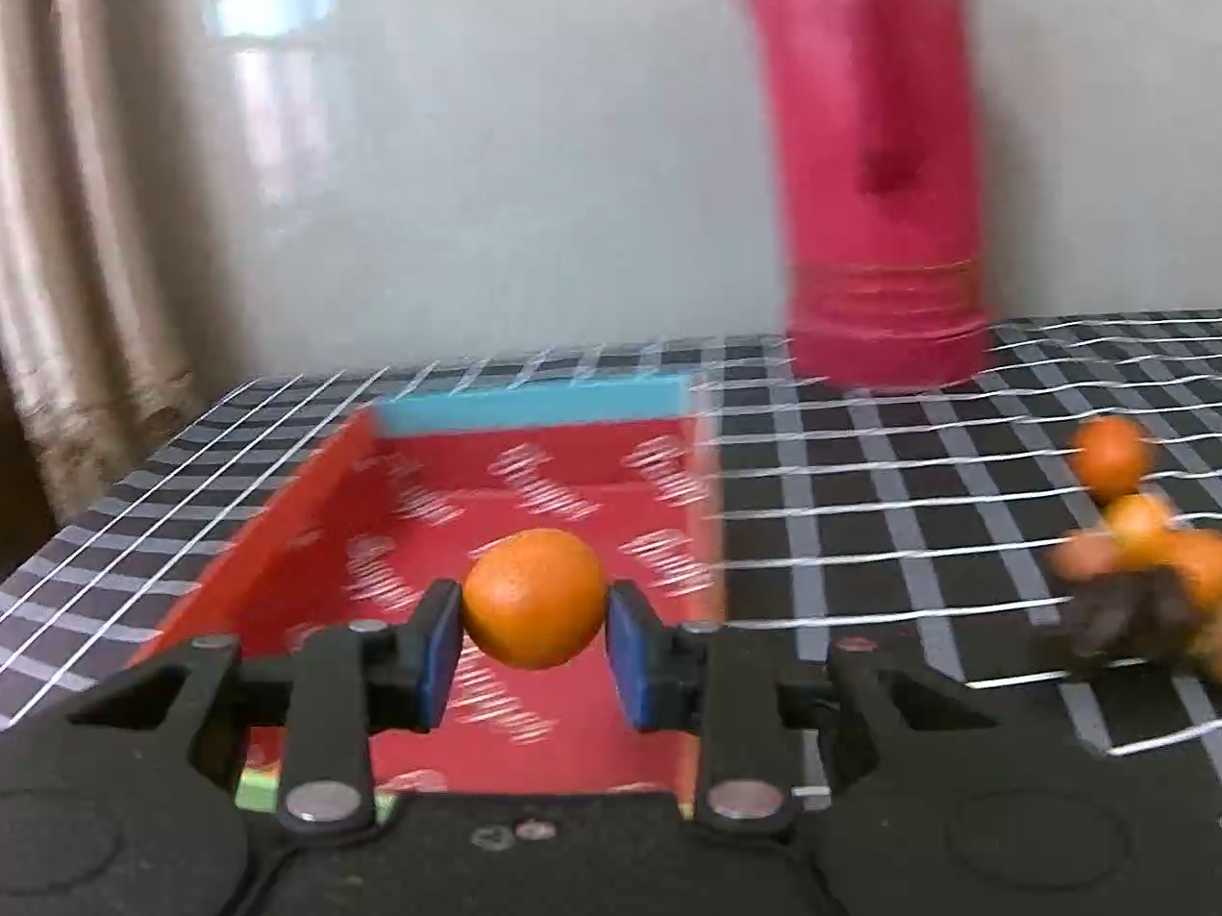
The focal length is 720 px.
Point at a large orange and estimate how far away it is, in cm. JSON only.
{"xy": [536, 596], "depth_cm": 13.5}
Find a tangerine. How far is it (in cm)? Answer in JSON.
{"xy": [1112, 453], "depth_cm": 24.1}
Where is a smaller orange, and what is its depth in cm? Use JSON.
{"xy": [1139, 518], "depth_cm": 19.9}
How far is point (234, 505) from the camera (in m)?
0.411
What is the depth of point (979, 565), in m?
0.244
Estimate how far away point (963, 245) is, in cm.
36.1
